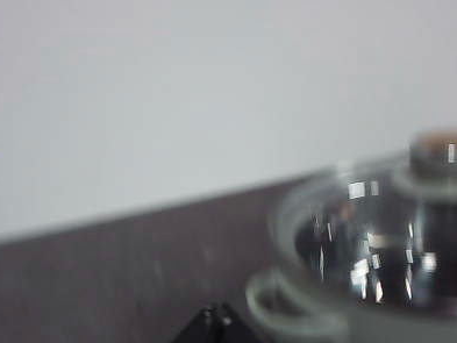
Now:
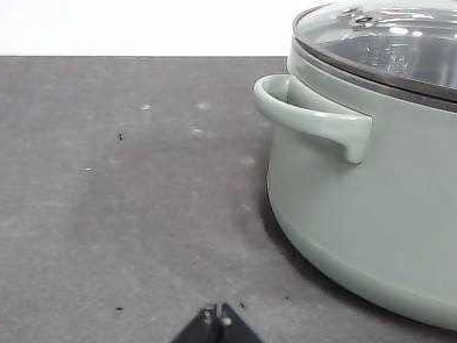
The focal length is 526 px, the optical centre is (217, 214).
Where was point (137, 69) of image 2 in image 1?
[144, 225]
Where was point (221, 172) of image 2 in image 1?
hidden
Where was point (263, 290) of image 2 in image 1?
out of view
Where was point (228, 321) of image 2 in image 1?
on the gripper
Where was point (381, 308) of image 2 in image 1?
out of view
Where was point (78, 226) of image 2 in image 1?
out of view
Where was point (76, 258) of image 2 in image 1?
out of view
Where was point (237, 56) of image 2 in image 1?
[232, 193]
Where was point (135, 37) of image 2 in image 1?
[138, 194]
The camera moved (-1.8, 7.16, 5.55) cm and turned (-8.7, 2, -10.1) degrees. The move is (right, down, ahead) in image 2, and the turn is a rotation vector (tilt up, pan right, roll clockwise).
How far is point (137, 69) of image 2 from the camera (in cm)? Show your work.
Same point in image 1: (144, 225)
Lens distortion: small
With the camera's turn undone = (144, 225) rotated by (8.7, -2, 10.1) degrees = (131, 130)
Shift in y = 130 - 69 = 61 px
Pixels from centre = 130 - 214 = -84 px
Depth = (focal length · move down - pixels from centre · move ahead) / shift = (526 · 7.16 - (-84) · 5.55) / 61 = (3766.16 - (-466.2)) / 61 = 4232.36 / 61 = 69.4 cm
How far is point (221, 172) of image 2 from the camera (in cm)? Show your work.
Same point in image 1: hidden, so can't triangulate
Depth by eye ≈ 45.3 cm
